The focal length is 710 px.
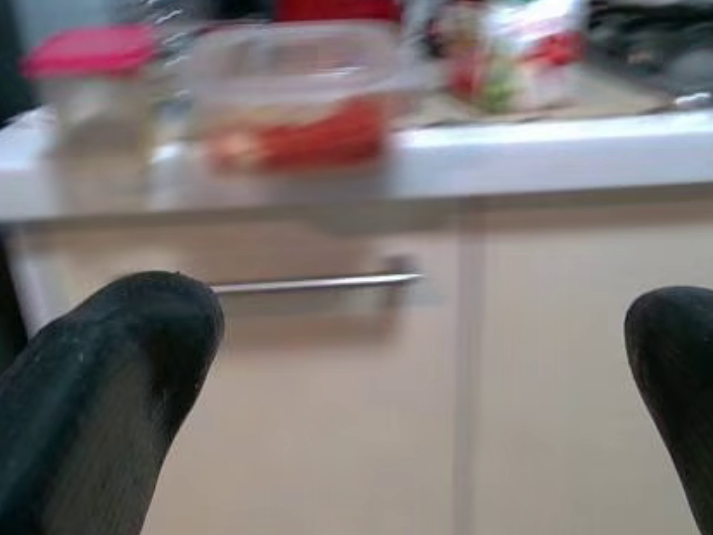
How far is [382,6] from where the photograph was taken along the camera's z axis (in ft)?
2.60

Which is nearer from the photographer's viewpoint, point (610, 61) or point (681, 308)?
point (681, 308)

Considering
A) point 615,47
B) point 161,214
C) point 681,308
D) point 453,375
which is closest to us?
point 681,308

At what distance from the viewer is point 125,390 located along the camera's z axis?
0.243 ft

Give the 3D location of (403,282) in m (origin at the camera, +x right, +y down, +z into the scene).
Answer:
(0.033, 0.010, 0.503)

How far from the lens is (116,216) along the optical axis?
462 mm

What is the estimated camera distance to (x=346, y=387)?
1.779ft

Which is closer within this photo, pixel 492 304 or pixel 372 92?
pixel 372 92

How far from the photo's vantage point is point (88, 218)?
1.517ft

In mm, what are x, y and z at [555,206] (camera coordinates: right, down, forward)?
(137, -42, 483)

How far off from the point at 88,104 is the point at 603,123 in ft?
1.09

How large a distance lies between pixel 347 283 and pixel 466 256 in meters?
0.09

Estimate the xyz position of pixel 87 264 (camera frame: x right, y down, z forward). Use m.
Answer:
(-0.184, -0.002, 0.480)

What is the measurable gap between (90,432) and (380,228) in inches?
16.56

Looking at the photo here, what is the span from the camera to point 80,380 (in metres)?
0.07

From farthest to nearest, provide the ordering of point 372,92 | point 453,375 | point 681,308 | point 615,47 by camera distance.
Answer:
1. point 615,47
2. point 453,375
3. point 372,92
4. point 681,308

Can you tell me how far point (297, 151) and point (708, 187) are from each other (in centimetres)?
29.2

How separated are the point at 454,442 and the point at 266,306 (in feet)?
0.64

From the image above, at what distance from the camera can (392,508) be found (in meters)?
0.60

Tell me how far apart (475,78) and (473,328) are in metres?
0.18

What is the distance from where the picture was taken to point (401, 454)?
57.5 cm

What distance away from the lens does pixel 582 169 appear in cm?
46.2

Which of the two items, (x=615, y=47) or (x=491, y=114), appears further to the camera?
(x=615, y=47)
